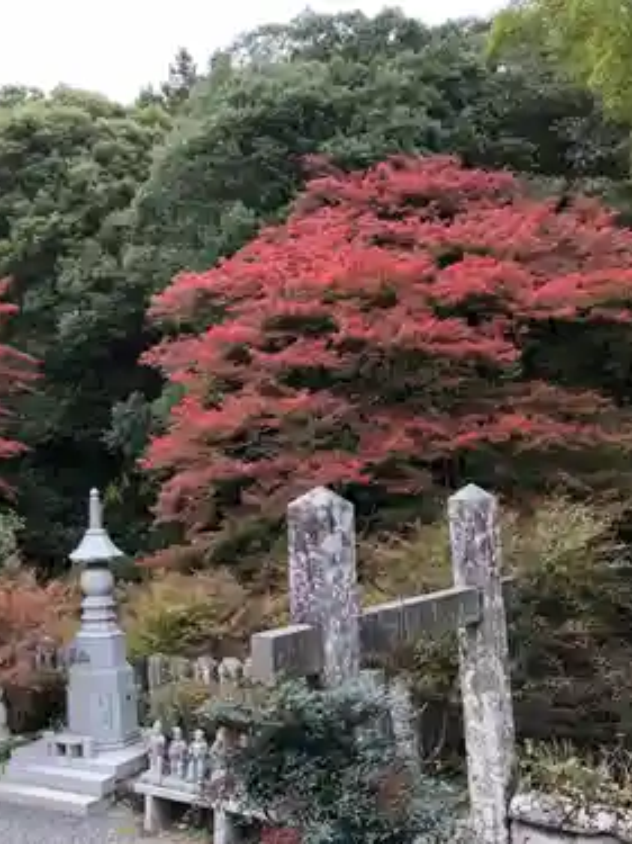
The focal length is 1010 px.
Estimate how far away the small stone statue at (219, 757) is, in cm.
674.4
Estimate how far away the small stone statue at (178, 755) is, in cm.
700.4
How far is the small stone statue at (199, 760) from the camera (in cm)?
690.2
